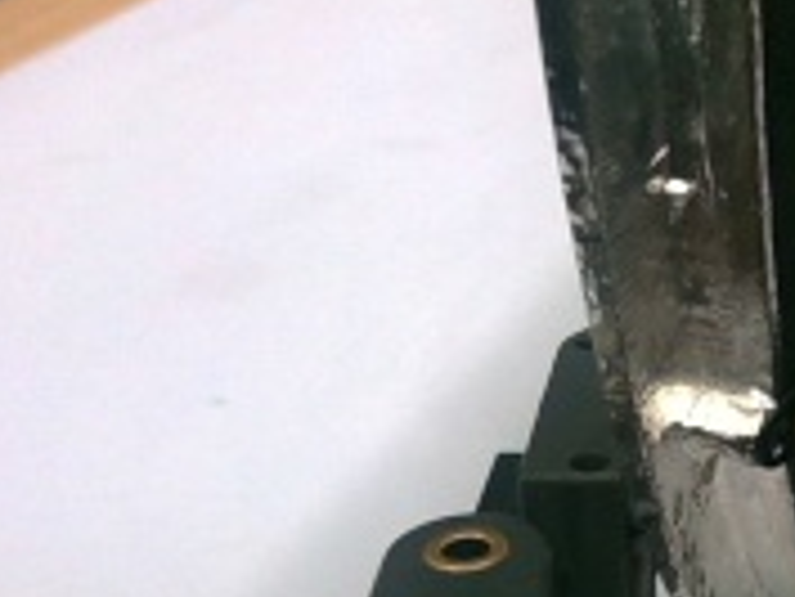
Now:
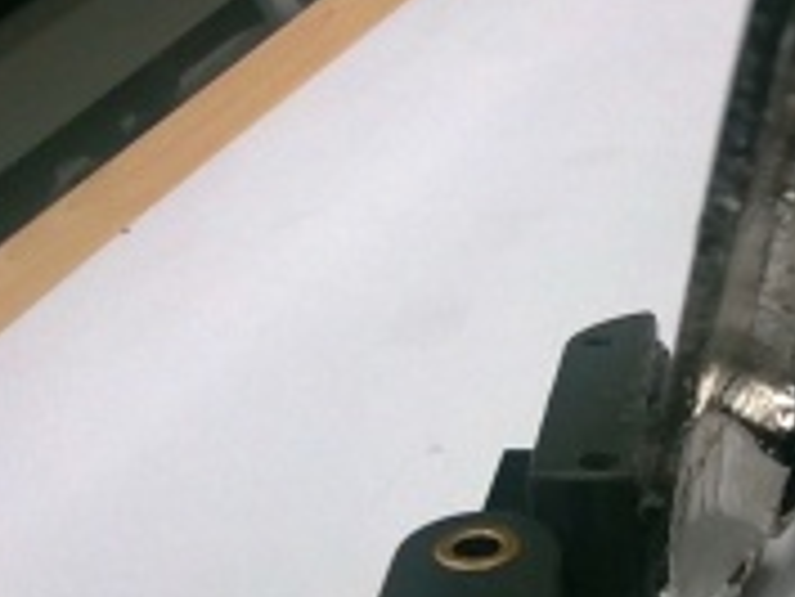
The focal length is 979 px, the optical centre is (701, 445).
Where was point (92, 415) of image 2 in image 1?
out of view
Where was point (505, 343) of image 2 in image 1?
[301, 308]
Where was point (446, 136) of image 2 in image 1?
[256, 102]
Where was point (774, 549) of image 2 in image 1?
hidden
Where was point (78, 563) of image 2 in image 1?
out of view
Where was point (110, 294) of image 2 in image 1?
out of view
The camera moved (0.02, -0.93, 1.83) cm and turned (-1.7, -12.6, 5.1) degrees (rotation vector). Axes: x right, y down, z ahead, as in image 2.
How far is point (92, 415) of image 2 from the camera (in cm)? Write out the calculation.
Match in image 1: out of view, so can't triangulate
Estimated depth ~ 24.6 cm
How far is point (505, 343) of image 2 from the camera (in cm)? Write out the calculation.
Match in image 1: (301, 308)
Lens distortion: small
Without the rotation = (301, 308) rotated by (1.7, 12.6, -5.1) degrees = (523, 313)
Parallax in y = 313 - 343 = -30 px
Pixels from centre = 313 - 445 = -132 px
Depth = (focal length * move down - pixels from centre * move ahead) / parallax = (979 * (-0.93) - (-132) * 1.83) / (-30) = (-910.47 - (-241.56)) / (-30) = -668.91 / (-30) = 22.3 cm
